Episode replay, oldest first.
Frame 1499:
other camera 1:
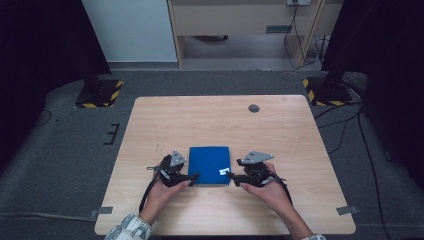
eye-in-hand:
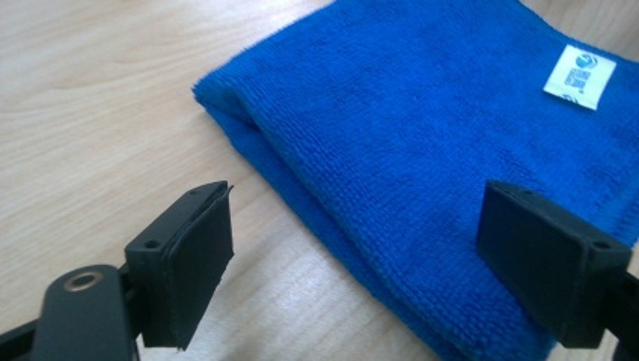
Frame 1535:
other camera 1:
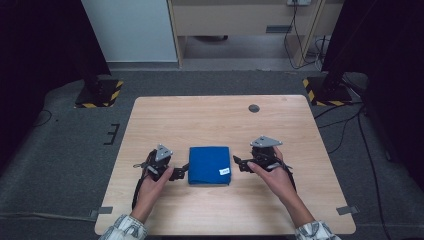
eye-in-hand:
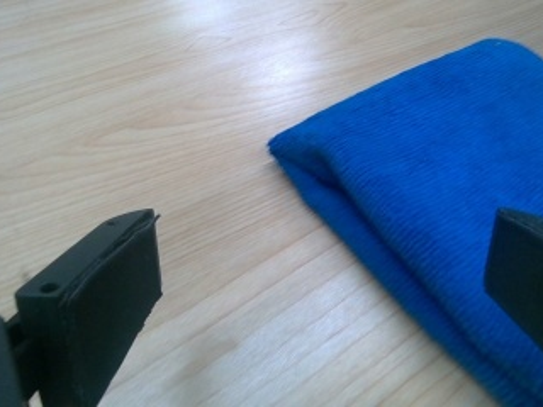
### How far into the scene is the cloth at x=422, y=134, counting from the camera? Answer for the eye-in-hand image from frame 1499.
Roughly 122 millimeters from the viewpoint.

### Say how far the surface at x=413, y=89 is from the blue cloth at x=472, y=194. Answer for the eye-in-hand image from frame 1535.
It's about 60 millimeters.

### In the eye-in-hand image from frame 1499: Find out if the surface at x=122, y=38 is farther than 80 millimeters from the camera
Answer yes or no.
yes

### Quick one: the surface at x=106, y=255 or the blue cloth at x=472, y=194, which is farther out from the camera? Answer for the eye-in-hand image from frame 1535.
I'd go with the blue cloth at x=472, y=194.

